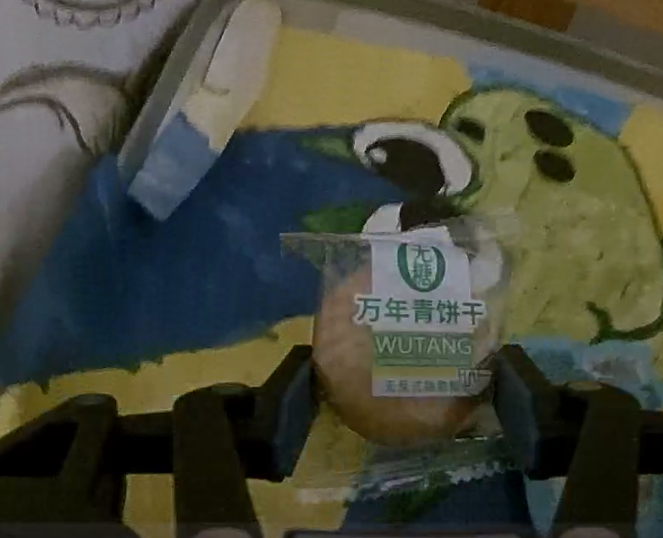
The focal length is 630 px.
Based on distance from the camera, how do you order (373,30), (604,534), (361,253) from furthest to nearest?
(373,30) → (361,253) → (604,534)

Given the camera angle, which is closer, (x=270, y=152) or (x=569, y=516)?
(x=569, y=516)

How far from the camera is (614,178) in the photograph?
0.884ft

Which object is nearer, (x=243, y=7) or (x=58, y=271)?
(x=58, y=271)

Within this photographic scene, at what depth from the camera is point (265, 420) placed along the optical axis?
0.109 meters

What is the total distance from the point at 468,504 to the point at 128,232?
13.1 cm

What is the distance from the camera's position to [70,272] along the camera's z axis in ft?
0.535

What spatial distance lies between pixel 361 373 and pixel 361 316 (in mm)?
14

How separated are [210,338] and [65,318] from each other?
51mm

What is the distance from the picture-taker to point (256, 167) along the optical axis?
0.780 ft

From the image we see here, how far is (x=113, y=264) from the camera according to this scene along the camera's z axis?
179mm

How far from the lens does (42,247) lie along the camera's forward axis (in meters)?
0.179

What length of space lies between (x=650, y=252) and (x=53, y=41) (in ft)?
0.831

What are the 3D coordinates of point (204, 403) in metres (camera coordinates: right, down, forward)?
(-0.022, 0.023, 0.103)

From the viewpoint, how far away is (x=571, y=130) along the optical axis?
0.915 ft

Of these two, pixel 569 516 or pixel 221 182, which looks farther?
pixel 221 182

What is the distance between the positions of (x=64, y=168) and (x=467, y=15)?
0.639 ft

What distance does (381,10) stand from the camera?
0.277m

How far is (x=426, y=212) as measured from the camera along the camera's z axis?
0.794ft

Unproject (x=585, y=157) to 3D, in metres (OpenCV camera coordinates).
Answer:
(0.118, -0.051, 0.273)

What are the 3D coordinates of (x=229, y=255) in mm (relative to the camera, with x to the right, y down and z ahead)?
(-35, -4, 214)

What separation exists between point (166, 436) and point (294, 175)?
155 millimetres

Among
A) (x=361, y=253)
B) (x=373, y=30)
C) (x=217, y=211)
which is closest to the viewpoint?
(x=361, y=253)
